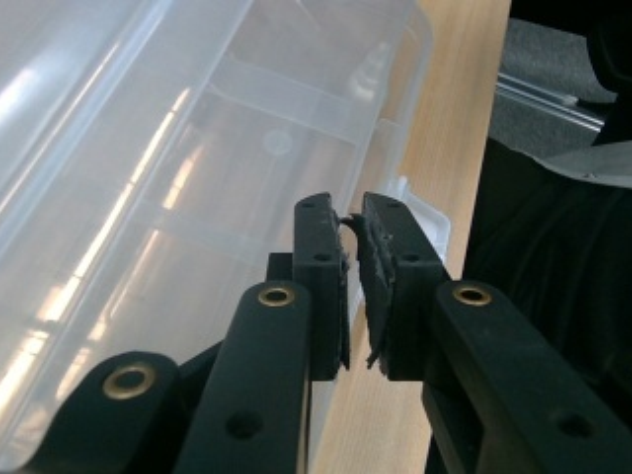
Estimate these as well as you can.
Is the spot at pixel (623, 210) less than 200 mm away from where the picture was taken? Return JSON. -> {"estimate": false}
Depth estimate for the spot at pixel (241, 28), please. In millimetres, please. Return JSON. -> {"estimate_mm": 383}
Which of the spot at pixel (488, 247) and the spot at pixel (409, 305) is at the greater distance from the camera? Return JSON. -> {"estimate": "spot at pixel (488, 247)"}
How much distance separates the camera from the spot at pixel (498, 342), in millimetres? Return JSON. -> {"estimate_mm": 64}
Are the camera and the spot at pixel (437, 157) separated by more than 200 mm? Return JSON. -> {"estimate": true}
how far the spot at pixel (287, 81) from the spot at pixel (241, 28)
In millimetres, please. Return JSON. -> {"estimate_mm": 72}
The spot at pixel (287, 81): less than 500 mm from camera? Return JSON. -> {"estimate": true}
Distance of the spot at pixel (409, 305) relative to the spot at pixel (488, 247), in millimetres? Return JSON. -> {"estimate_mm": 332}
